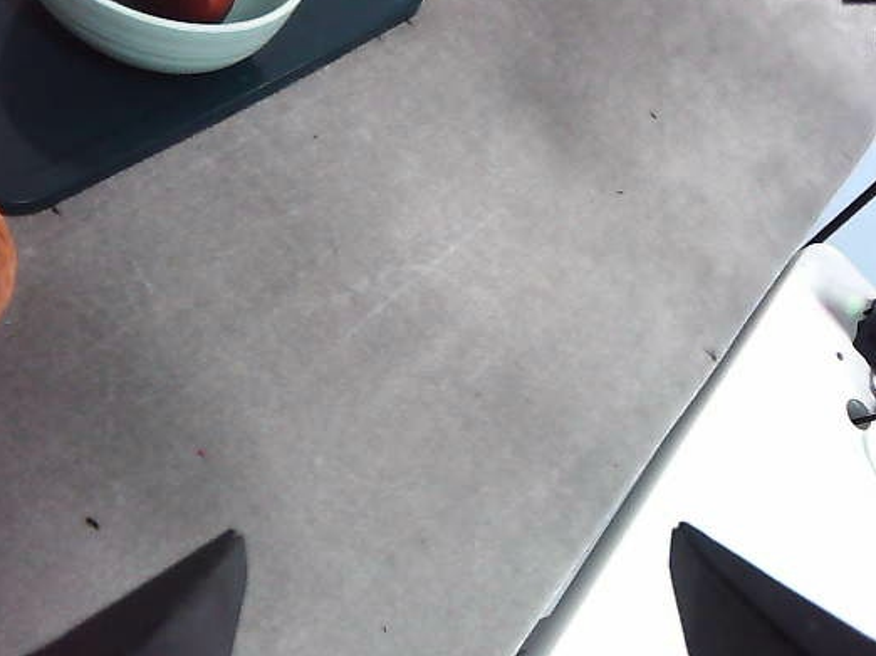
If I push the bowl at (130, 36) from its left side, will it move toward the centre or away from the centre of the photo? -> Toward the centre
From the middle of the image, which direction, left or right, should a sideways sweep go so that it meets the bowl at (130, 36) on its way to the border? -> Left
